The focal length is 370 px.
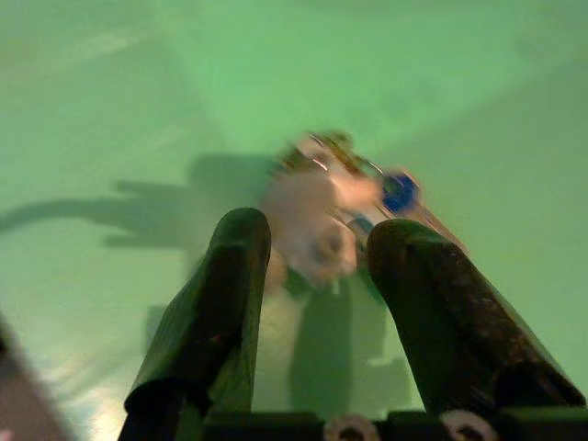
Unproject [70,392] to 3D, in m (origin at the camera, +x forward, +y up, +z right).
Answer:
(0.108, -0.052, -0.065)

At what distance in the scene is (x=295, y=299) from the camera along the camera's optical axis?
0.409 ft

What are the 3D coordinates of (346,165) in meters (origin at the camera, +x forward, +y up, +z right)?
(0.143, 0.019, 0.020)

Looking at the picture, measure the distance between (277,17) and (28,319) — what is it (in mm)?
161

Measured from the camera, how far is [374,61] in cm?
18.8

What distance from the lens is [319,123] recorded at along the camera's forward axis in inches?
6.33

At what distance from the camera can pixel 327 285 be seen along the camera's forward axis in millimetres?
128

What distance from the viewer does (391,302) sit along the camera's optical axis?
93 mm

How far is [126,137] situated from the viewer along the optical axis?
0.137 metres

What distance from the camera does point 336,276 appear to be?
129 millimetres

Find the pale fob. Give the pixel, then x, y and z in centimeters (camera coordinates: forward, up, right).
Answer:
[312, 225], at (11.9, -0.3, 0.6)

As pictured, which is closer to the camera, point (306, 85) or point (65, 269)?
point (65, 269)

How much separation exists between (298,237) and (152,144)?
0.067 meters

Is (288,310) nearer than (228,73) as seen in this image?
Yes

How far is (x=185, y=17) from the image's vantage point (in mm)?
164

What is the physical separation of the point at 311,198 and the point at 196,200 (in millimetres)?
42

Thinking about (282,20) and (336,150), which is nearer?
(336,150)
